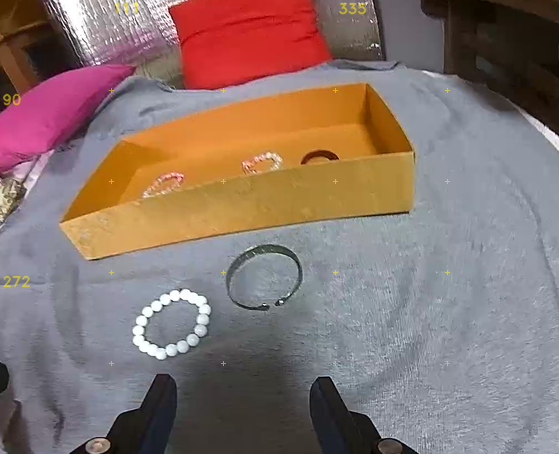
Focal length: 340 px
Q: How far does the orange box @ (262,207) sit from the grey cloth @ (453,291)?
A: 17.4 cm
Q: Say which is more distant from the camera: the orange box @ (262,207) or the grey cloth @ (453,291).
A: the orange box
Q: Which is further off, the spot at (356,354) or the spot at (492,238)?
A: the spot at (492,238)
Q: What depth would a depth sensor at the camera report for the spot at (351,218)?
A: 30.4 cm
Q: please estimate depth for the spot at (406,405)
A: 17.5 cm
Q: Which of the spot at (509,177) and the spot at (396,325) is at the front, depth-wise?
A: the spot at (396,325)
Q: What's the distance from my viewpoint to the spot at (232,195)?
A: 29.0 cm
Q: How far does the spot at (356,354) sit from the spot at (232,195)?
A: 16.6 cm
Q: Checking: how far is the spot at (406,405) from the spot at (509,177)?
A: 28.4 cm
